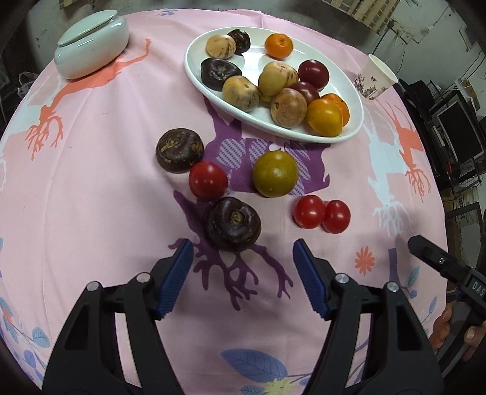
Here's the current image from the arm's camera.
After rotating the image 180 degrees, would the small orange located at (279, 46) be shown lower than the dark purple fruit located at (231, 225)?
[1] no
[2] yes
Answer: [2]
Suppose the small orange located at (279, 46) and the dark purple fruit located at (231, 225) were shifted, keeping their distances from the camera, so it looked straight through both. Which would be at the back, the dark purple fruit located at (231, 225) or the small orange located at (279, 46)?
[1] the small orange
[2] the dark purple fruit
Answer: [1]
